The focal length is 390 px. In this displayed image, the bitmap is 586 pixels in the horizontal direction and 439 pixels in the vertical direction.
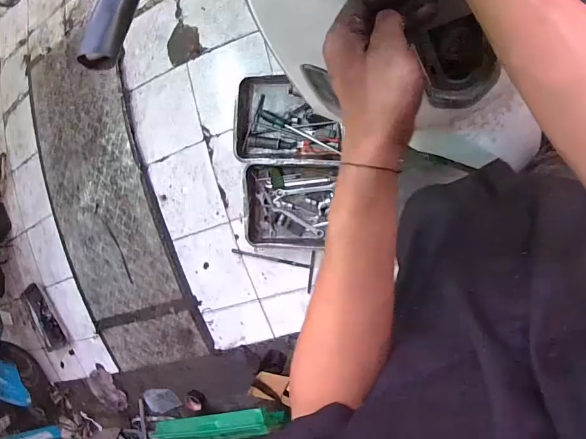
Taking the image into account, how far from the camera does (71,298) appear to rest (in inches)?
67.15

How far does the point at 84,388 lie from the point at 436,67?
2.154 meters

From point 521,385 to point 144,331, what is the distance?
1.664 meters

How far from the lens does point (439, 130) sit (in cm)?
65.5

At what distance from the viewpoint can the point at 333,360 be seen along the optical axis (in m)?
0.299

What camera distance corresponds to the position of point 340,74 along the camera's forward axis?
25.9 cm

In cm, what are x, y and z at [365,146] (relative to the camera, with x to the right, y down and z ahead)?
(4.8, -4.9, 25.7)

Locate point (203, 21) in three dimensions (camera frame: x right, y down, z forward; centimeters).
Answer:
(-35.8, -68.7, 125.5)

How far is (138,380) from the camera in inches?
64.81

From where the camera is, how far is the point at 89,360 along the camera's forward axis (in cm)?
172.2

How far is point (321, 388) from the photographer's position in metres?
0.305

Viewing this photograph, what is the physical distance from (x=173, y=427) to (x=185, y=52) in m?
1.538

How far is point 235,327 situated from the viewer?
145.6 centimetres

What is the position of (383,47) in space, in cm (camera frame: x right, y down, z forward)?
(5.6, -11.8, 24.4)

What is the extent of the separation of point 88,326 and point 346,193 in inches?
71.76

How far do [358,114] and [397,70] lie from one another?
3.9cm

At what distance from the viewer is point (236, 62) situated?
123.2cm
